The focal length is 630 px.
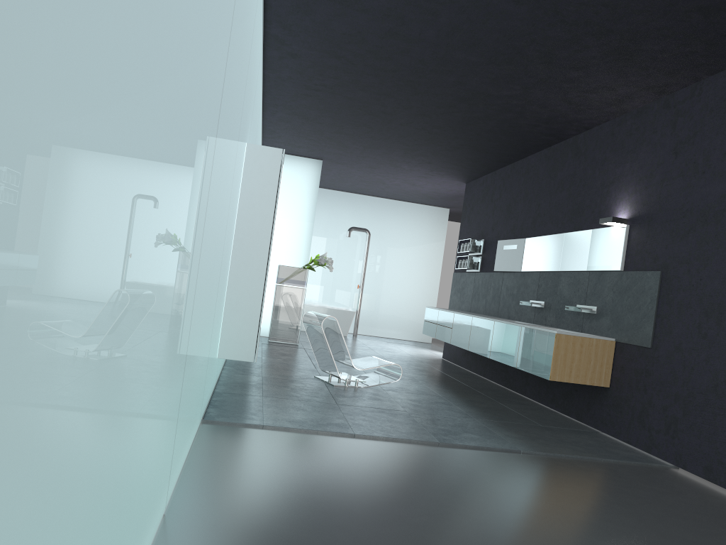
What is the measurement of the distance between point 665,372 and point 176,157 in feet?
18.6

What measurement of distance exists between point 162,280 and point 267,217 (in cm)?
442

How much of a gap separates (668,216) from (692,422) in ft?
6.95

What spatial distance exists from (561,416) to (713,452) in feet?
8.24

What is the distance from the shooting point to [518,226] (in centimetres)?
1038

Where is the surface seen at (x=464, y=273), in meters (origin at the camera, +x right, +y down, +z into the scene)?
(2.06, -0.26, 12.72)

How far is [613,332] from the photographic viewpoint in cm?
720

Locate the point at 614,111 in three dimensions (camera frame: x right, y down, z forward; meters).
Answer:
(3.02, -2.11, 7.56)

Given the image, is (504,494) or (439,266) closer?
(504,494)

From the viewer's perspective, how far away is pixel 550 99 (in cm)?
747

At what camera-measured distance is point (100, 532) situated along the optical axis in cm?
163

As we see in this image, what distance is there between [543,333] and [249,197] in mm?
3682

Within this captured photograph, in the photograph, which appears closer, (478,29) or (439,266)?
(478,29)

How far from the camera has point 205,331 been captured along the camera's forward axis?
437cm

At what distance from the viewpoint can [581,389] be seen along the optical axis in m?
7.76

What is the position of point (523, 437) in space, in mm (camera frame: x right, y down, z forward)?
(1613, 1518, 6314)

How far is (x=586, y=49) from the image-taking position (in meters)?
5.94

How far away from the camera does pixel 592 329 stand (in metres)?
7.65

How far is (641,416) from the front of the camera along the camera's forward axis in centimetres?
652

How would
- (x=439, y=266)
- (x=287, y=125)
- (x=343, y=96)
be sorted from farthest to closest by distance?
(x=439, y=266)
(x=287, y=125)
(x=343, y=96)

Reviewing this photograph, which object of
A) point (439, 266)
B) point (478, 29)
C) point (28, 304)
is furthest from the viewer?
point (439, 266)

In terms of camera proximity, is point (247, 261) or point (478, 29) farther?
point (247, 261)

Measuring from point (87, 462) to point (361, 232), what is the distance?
15.8 m
